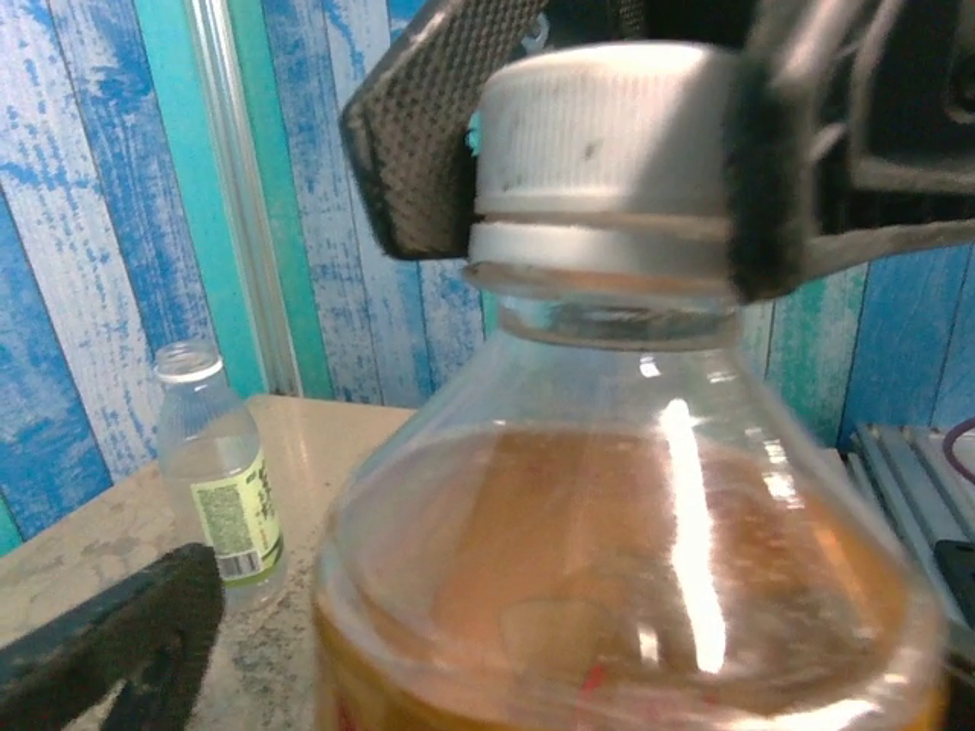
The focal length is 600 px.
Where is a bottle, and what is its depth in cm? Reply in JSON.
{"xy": [210, 456], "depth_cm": 38.5}
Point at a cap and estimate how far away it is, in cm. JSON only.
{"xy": [188, 361], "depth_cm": 37.6}
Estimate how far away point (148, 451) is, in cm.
67.1
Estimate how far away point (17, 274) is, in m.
0.53
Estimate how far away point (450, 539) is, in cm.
6.1
